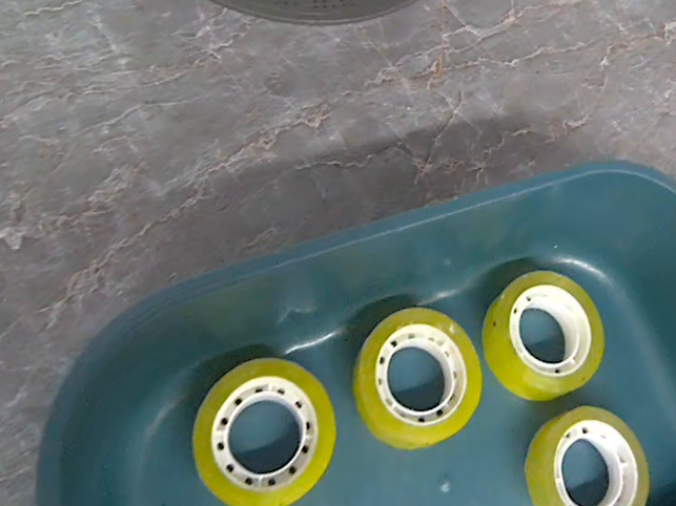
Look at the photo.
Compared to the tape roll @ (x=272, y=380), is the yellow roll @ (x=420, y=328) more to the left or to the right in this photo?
right
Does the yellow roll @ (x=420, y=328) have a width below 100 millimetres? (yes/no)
yes
